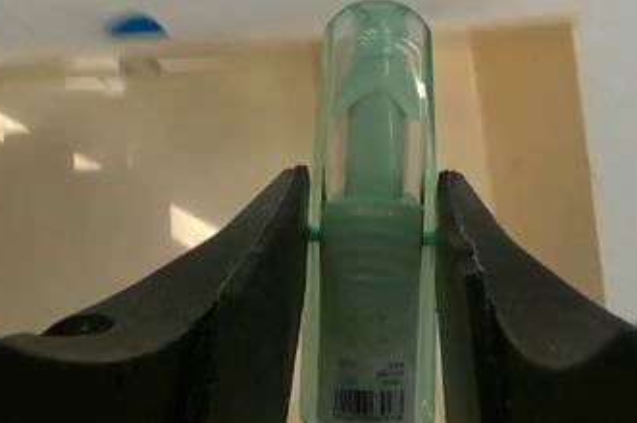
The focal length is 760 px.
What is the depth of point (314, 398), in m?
0.138
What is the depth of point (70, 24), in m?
0.263
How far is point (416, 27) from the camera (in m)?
0.147
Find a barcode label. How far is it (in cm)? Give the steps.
Pixel: (355, 404)
Edge pixels: (335, 403), (403, 403)
Apparent span = 403 - 335 = 68 px
Actual span ~ 1.2 cm
Distance from the camera = focal length * actual span / apparent span = 760 * 1.2 / 68 = 13.4 cm
